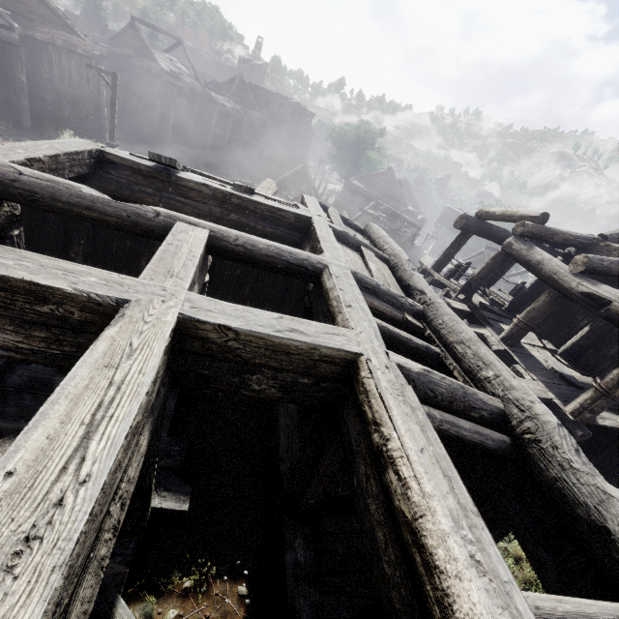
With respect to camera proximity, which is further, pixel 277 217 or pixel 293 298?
pixel 293 298

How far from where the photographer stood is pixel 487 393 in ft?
13.1

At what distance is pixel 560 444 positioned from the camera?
10.5 ft

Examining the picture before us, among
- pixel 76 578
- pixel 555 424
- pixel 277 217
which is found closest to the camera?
pixel 76 578

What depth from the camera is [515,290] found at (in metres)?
12.9

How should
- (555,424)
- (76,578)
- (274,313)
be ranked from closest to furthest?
(76,578) < (274,313) < (555,424)

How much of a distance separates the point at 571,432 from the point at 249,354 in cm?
670

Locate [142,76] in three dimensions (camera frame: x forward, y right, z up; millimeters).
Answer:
(29938, -16138, 22500)

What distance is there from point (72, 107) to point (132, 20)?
15.3m

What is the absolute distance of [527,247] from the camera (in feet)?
26.9

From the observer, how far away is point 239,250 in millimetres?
4344

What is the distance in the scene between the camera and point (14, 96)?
1842cm

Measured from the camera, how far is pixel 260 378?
2947mm

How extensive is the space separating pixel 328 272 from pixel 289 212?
2666 millimetres

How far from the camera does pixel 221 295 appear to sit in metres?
7.65

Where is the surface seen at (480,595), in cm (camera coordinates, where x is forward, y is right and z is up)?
(151, 84, -140)

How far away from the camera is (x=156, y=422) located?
7.56 feet

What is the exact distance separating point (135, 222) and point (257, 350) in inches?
101

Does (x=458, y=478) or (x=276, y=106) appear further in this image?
(x=276, y=106)

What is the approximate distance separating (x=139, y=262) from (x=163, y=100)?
32.0 meters

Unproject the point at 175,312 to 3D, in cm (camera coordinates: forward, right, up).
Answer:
(251, -109, -3)

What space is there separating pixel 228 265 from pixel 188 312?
4.87m

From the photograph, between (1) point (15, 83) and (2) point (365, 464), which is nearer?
(2) point (365, 464)
